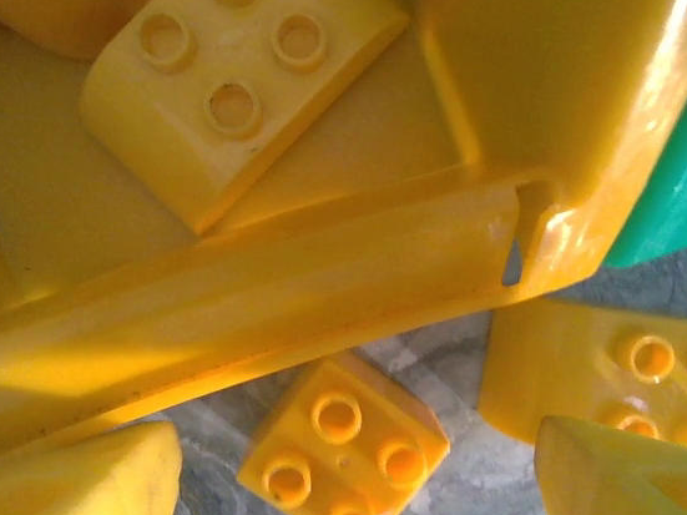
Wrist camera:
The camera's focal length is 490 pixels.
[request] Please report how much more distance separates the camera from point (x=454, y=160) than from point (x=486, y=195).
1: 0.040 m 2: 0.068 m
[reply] 1: 0.040 m
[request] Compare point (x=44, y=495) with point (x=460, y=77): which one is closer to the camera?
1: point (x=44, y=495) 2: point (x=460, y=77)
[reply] 1: point (x=44, y=495)
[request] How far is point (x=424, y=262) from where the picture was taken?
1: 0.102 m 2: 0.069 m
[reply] 2: 0.069 m
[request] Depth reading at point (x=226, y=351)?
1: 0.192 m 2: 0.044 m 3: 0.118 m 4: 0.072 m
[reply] 4: 0.072 m
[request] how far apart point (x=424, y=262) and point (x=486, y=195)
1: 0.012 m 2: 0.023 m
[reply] 1: 0.012 m
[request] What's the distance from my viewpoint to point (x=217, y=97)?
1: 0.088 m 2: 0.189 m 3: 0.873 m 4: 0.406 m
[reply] 1: 0.088 m
